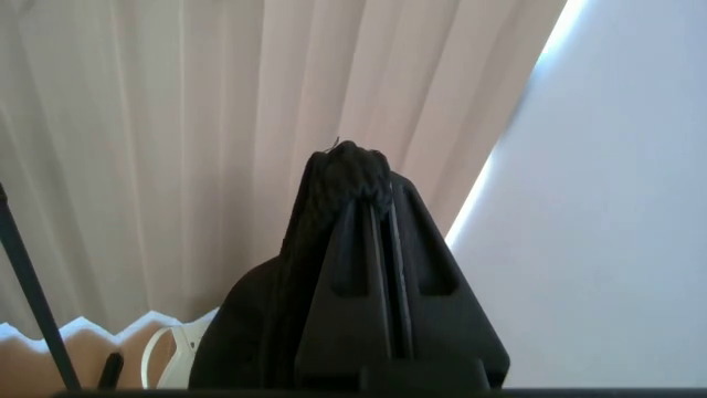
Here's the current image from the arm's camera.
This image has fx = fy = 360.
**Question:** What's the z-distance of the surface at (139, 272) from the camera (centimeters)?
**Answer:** about 105.8 cm

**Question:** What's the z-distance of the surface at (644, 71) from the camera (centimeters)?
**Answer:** about 62.1 cm

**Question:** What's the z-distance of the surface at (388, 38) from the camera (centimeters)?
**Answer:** about 72.1 cm

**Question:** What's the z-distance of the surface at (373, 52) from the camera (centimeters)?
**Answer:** about 73.5 cm

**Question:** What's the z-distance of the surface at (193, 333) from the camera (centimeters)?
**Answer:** about 85.9 cm

